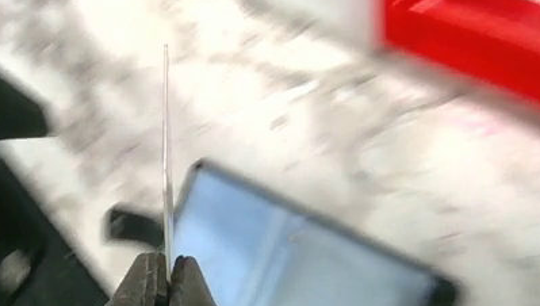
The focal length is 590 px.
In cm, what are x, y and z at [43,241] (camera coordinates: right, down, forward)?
(-16.3, 6.4, 40.4)

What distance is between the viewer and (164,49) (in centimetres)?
37.1

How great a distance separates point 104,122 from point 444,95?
0.746ft

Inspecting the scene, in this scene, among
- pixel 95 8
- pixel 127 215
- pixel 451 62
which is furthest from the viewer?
pixel 95 8

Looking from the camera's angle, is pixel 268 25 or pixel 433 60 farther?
pixel 268 25

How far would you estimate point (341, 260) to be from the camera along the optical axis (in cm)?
27.1

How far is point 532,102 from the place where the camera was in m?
0.212

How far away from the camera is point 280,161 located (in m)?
0.302

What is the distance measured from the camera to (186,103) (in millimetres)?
350

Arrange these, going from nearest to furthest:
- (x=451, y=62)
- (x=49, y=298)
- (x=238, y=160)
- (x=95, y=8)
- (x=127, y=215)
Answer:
(x=451, y=62) → (x=238, y=160) → (x=127, y=215) → (x=49, y=298) → (x=95, y=8)

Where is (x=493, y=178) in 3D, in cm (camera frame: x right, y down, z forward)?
(8.7, 1.0, 24.4)

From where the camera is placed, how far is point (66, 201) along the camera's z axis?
401 millimetres

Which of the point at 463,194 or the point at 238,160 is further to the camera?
the point at 238,160

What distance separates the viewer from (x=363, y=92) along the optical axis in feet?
0.933

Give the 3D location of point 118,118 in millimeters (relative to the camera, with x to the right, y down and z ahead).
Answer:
(-101, -23, 384)

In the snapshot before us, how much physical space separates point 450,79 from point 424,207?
56 millimetres

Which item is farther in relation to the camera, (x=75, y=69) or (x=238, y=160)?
(x=75, y=69)

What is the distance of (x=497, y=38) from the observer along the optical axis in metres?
0.206

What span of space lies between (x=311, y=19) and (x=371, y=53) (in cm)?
4.1

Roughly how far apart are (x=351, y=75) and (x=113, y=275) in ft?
0.627

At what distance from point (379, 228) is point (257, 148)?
0.265 ft

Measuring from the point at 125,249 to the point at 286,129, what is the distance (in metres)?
0.133

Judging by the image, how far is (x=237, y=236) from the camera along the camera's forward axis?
0.299m
